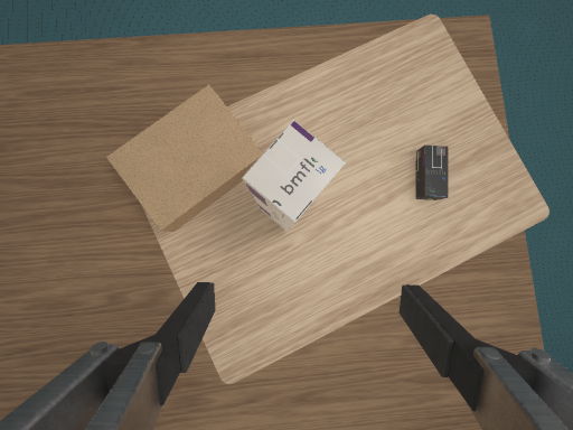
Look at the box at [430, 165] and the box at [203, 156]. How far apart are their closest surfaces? 26.4 centimetres.
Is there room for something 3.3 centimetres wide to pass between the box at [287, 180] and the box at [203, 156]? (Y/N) Y.
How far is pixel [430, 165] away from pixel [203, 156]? 36.7 centimetres.
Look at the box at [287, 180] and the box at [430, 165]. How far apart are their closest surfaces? 18.0 centimetres.
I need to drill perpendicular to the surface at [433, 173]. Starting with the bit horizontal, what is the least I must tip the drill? 90°.
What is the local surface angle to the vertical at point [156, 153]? 90°.
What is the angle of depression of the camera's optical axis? 84°.
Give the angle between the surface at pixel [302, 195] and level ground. 0°.
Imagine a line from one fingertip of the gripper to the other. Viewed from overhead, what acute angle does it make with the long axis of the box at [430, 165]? 88°.
